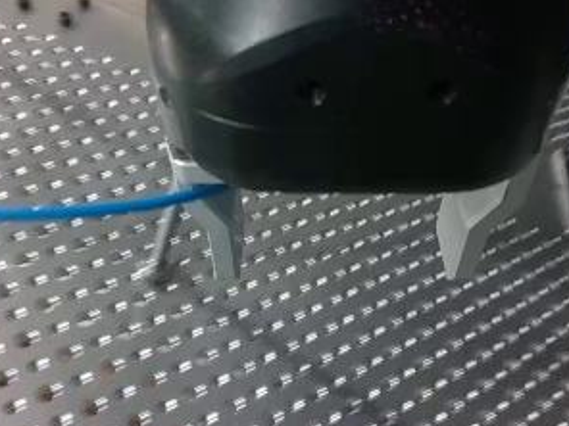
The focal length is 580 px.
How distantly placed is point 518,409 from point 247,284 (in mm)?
171

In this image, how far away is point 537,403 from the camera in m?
0.338

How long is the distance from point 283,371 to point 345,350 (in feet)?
0.135

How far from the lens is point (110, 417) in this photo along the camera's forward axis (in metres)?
0.256

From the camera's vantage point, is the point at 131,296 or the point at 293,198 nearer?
the point at 131,296

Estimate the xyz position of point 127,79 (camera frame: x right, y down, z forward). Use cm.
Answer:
(-10.7, -9.1, 40.5)

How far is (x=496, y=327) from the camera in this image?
367 mm

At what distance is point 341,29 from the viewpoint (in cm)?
7.6

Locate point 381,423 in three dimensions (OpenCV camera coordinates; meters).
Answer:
(0.050, 0.108, 0.297)

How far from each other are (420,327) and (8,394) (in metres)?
0.220

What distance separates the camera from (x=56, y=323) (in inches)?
10.87

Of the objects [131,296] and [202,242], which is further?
[202,242]

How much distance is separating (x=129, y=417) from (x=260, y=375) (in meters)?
0.066

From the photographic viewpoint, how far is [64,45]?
0.407m

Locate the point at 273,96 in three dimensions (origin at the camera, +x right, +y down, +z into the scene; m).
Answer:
(-0.002, -0.017, 0.084)

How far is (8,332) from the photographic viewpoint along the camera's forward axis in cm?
26.6

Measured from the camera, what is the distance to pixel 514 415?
327 millimetres

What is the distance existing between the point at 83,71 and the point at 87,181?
0.323ft

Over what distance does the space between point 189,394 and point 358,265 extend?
0.451 feet

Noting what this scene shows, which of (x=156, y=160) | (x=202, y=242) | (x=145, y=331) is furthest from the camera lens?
(x=156, y=160)

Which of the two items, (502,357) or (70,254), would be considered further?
(502,357)

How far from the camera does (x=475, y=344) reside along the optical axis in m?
0.352

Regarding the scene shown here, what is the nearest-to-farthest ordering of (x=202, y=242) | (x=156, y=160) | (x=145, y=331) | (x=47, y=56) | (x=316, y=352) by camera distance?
1. (x=145, y=331)
2. (x=316, y=352)
3. (x=202, y=242)
4. (x=156, y=160)
5. (x=47, y=56)
